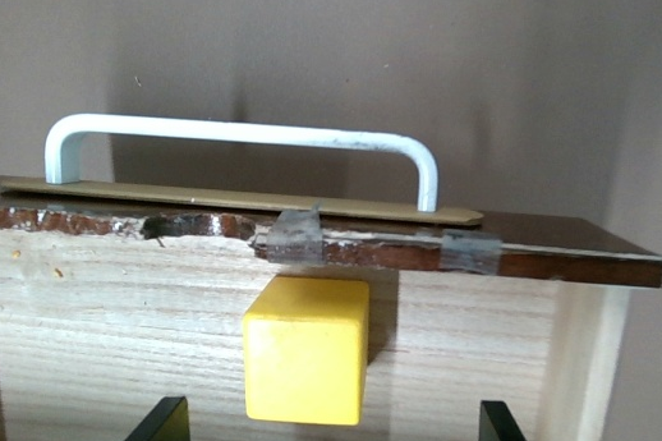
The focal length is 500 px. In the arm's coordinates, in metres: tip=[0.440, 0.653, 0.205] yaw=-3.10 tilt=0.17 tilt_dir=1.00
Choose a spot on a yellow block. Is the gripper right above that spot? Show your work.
Yellow block: at (304, 325)
Where the gripper would land: (353, 352)
Error right in the picture ≈ -0.019 m
Error up in the picture ≈ 0.013 m
Picture right, in the arm's axes = (cos(yaw), sin(yaw)) = (cos(-3.10), sin(-3.10)) = (-0.999, -0.042)
Picture up, in the arm's axes = (-sin(yaw), cos(yaw)) = (0.042, -0.999)
Move = error right * picture right + error up * picture up = -0.019 * (-0.999, -0.042) + 0.013 * (0.042, -0.999) = (0.020, -0.012) m
Goal = tip + move = (0.440, 0.653) + (0.020, -0.012) = (0.460, 0.641) m
Distance to move = sqrt(0.020^2 + (-0.012)^2) = 0.023 m
Lined up (within 0.02 m)? 0.023 >= 0.02, so no
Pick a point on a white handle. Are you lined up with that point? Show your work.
White handle: at (63, 147)
Where the gripper would land: (353, 352)
Error right in the picture ≈ -0.124 m
Error up in the picture ≈ 0.083 m
Picture right, in the arm's axes = (cos(yaw), sin(yaw)) = (cos(-3.10), sin(-3.10)) = (-0.999, -0.042)
Picture up, in the arm's axes = (-sin(yaw), cos(yaw)) = (0.042, -0.999)
Move = error right * picture right + error up * picture up = -0.124 * (-0.999, -0.042) + 0.083 * (0.042, -0.999) = (0.127, -0.078) m
Goal = tip + move = (0.440, 0.653) + (0.127, -0.078) = (0.567, 0.575) m
Distance to move = sqrt(0.127^2 + (-0.078)^2) = 0.149 m
Lined up (within 0.02 m)? 0.149 >= 0.02, so no
